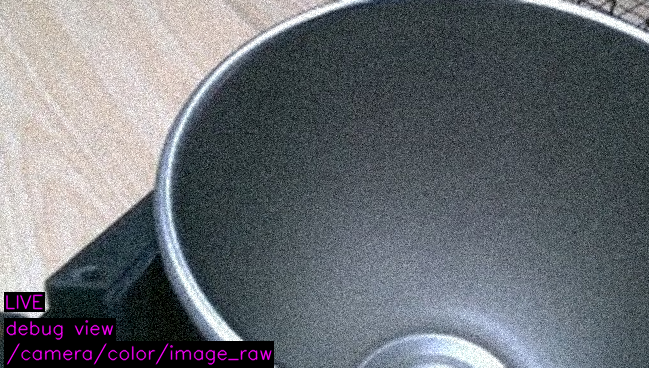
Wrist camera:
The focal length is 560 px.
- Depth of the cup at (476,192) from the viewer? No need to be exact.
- 120 millimetres
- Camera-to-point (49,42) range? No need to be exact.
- 309 millimetres
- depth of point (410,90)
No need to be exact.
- 105 millimetres
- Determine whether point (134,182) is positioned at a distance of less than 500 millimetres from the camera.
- yes
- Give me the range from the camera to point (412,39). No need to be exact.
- 98 millimetres
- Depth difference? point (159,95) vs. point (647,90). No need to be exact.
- 188 millimetres
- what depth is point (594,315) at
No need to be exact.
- 100 millimetres
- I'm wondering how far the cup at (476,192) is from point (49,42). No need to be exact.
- 270 millimetres
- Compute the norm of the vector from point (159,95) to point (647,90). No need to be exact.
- 229 millimetres
